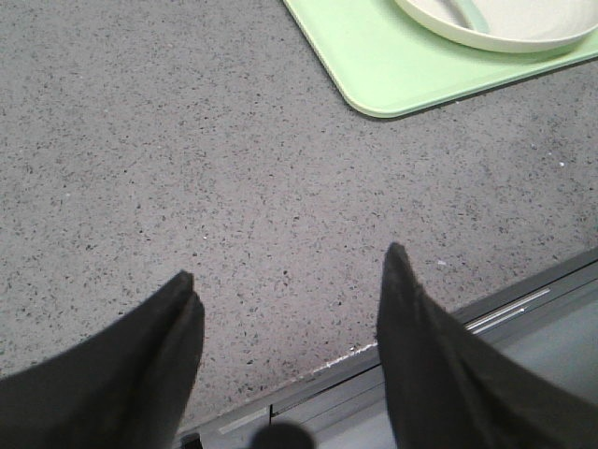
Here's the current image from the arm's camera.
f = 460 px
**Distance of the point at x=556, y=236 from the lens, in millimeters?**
It's roughly 322mm from the lens.

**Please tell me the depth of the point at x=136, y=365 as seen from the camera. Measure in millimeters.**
78mm.

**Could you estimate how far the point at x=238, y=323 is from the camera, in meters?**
Approximately 0.278m.

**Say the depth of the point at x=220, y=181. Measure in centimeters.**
Close to 33.2cm.

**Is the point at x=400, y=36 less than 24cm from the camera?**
Nope.

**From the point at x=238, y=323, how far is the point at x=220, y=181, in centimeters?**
Just about 10.5cm.

